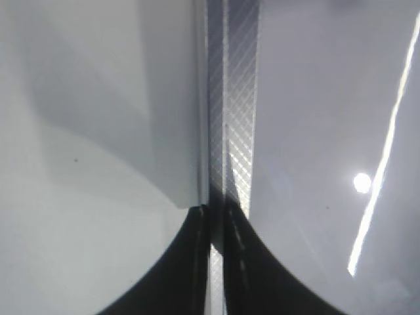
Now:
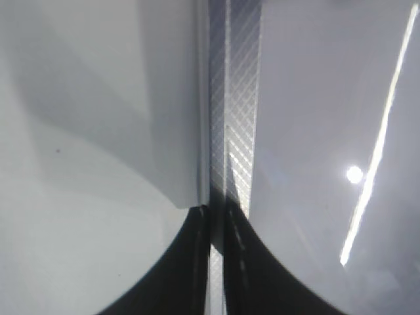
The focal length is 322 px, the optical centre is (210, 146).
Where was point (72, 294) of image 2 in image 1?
[82, 299]
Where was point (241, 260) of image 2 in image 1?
on the gripper
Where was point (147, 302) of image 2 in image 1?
on the gripper
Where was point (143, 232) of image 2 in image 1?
[152, 239]
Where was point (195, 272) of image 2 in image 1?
on the gripper
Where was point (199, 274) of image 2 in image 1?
on the gripper
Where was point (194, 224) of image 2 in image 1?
on the gripper
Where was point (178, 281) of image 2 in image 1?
on the gripper
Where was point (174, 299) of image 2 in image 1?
on the gripper
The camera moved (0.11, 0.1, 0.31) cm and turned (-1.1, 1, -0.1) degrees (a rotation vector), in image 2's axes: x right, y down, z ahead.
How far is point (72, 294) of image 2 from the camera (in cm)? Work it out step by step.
In image 1: (82, 299)
Lens distortion: small
Without the rotation = (82, 299) rotated by (1.1, -1, 0.1) degrees = (76, 292)
Shift in x = 76 - 72 = 4 px, too small to triangulate
Depth ~ 17.5 cm
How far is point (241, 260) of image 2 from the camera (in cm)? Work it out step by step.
In image 1: it moves with the camera, so can't triangulate
Depth ~ 8.2 cm
